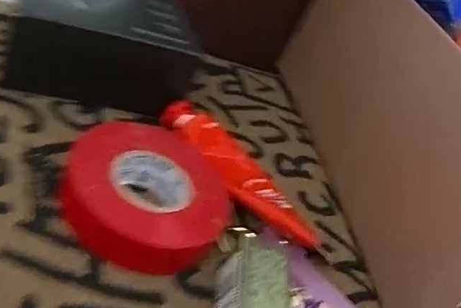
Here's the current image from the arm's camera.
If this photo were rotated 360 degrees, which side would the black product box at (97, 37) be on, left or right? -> Left
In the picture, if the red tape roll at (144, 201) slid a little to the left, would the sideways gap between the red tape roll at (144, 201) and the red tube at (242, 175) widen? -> Yes
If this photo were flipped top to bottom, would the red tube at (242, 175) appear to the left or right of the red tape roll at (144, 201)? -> Right
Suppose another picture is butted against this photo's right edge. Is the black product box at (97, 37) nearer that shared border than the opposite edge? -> No
